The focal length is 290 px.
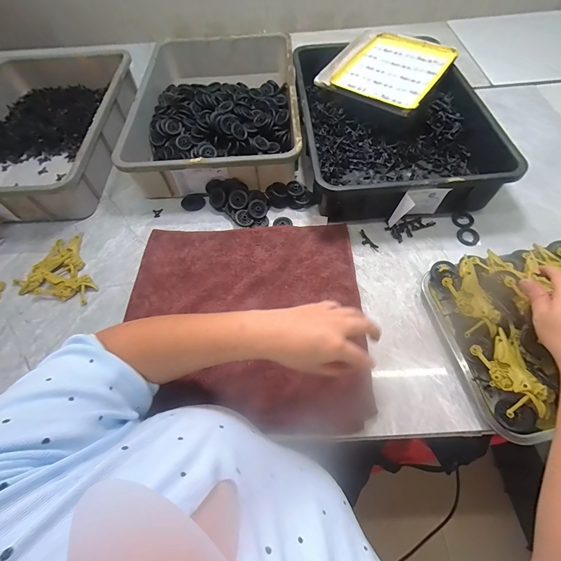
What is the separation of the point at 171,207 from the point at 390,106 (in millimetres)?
514

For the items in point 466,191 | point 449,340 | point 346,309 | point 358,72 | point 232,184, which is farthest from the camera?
point 358,72

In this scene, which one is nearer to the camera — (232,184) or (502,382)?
(502,382)

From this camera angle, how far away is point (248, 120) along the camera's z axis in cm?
68.4

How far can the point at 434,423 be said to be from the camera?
39.3 centimetres

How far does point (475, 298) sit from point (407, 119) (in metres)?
0.44

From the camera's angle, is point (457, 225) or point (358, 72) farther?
point (358, 72)

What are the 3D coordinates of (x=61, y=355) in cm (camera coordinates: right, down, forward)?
(-23.2, 8.0, 31.0)

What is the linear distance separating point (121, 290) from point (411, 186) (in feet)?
1.75

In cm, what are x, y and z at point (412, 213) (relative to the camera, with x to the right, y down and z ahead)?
(26.0, -13.2, 57.7)

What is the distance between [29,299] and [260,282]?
0.42 meters

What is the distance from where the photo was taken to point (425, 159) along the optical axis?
2.119ft

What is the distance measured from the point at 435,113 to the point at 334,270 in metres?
0.45

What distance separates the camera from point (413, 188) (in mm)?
492

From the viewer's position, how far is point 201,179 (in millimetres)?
589

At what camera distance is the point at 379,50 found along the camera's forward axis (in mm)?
711

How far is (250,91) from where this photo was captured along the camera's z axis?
0.76 meters

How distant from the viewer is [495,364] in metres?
0.39

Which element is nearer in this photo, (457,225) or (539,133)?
(457,225)

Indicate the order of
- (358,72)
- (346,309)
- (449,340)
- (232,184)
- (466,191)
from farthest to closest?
(358,72) > (232,184) > (466,191) > (449,340) > (346,309)

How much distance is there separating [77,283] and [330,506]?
52.5 cm

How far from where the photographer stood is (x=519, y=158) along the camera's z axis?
0.50 meters

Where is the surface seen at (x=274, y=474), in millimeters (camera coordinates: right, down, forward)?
(-5, 187, 281)
